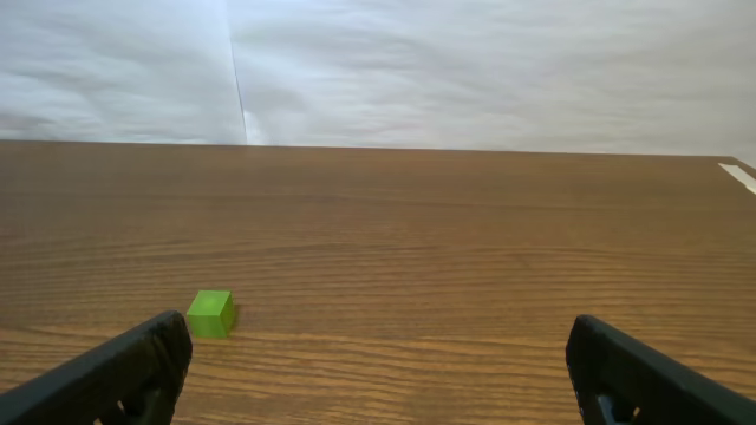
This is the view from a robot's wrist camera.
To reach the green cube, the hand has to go left.
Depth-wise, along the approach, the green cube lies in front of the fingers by 15cm.
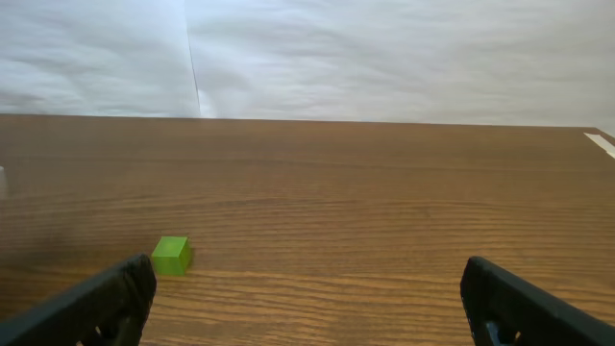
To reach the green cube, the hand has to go left.
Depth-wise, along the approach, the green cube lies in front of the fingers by 15cm.
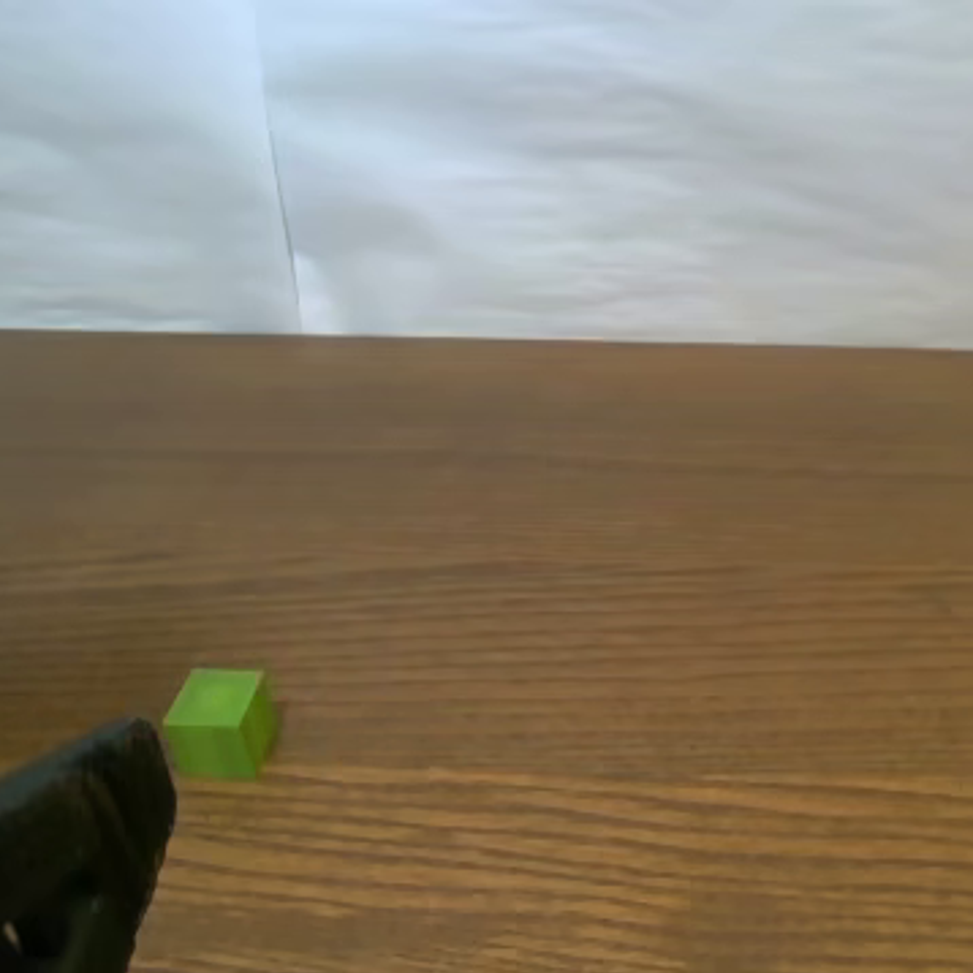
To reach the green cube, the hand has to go left.
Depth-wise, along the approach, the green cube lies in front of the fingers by 15cm.
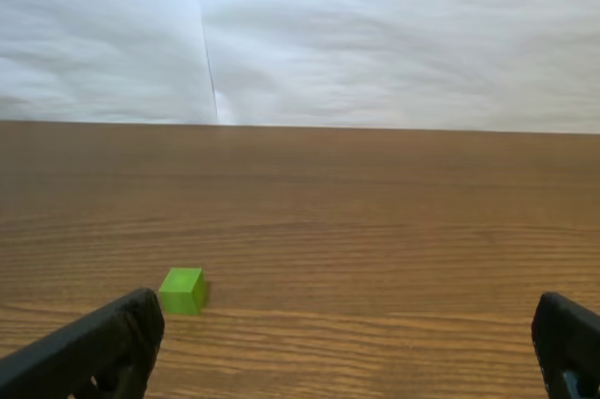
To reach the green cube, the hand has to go left.
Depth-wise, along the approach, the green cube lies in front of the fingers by 15cm.
